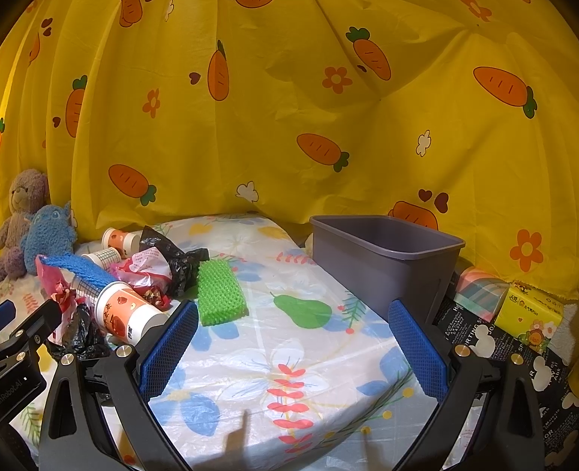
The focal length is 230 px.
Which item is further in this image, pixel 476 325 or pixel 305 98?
pixel 305 98

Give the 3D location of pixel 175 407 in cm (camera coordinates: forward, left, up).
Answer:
(15.0, 10.6, -15.8)

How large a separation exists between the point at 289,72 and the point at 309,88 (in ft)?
0.25

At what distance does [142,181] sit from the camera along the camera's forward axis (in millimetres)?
552

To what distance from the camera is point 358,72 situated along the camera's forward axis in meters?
0.52

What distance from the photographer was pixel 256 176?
0.58 metres

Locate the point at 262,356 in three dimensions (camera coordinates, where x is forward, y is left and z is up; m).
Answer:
(0.223, 0.029, -0.128)

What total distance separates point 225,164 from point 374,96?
0.48m

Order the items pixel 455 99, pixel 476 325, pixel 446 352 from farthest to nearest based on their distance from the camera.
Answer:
pixel 455 99
pixel 476 325
pixel 446 352

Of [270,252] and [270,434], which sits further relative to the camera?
[270,252]

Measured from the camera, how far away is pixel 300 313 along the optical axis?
0.954 feet

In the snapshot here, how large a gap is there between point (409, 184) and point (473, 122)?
0.25 metres

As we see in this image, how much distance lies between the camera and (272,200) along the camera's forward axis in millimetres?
625

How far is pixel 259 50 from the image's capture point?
1.648 ft

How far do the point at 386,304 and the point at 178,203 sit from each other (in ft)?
1.82

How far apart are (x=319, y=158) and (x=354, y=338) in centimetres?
53.7

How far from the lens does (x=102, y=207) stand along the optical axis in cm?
47.6

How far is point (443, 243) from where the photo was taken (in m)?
0.39

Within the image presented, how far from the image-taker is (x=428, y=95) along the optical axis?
425 mm

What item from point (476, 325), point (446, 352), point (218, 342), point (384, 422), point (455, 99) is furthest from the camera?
point (455, 99)

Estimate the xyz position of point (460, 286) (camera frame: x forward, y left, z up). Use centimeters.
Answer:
(38.1, -35.7, -10.5)

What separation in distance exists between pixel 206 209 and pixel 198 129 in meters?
0.22
